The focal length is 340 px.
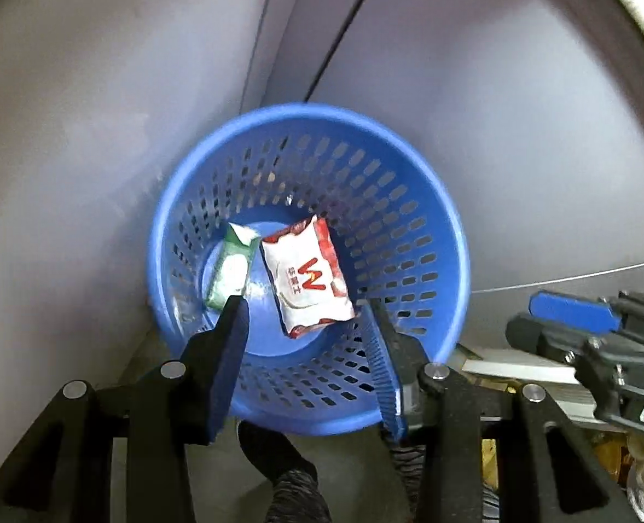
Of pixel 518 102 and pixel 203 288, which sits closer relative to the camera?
pixel 518 102

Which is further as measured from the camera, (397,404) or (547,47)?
(547,47)

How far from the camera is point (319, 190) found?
0.38m

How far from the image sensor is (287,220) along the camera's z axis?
0.45 metres

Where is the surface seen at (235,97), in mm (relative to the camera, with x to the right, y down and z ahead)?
(-72, -137, 253)

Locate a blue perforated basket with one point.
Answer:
(444,226)

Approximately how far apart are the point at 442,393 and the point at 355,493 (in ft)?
3.21

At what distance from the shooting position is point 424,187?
288 mm

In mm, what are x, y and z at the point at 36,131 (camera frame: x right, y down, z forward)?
(-95, -40, 76)

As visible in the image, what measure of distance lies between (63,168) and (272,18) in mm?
183

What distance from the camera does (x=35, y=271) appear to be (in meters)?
0.12

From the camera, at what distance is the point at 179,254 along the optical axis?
0.26m

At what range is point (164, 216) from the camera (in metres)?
0.21

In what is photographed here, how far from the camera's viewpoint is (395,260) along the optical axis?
36.0 centimetres

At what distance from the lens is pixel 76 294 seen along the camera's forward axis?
0.592ft

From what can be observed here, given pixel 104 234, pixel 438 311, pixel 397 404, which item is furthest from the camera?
pixel 438 311

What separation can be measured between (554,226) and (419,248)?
0.498 feet

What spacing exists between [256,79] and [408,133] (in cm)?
15.0
